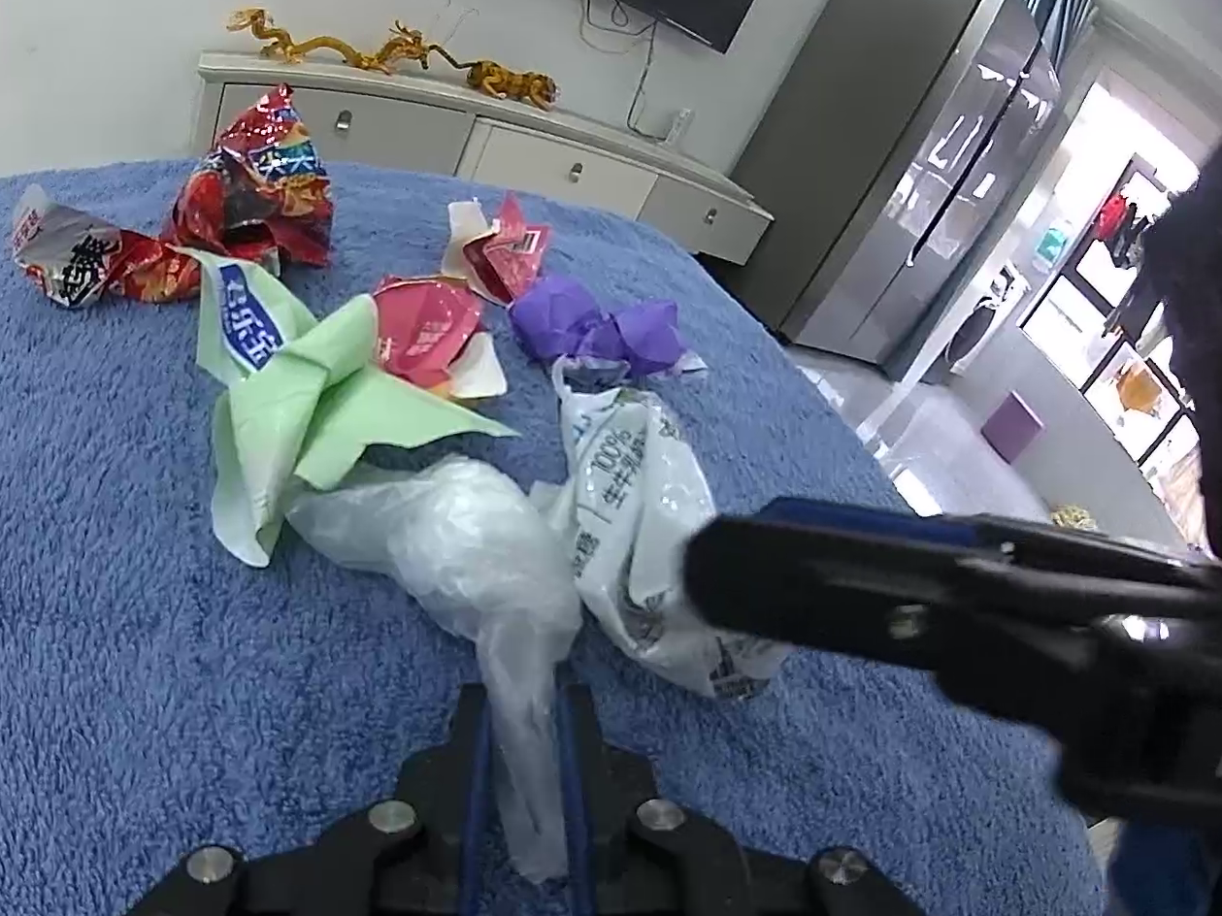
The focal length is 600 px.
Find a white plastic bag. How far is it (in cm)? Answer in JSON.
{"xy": [634, 498], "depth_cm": 12.8}
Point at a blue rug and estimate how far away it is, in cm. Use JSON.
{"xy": [25, 686], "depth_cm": 9.2}
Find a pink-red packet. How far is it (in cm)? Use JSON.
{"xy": [429, 318], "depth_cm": 17.7}
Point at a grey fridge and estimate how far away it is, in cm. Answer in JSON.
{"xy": [909, 112], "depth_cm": 121.9}
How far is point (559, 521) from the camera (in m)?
0.133
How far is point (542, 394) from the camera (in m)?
0.220
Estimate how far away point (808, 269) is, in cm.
172.7
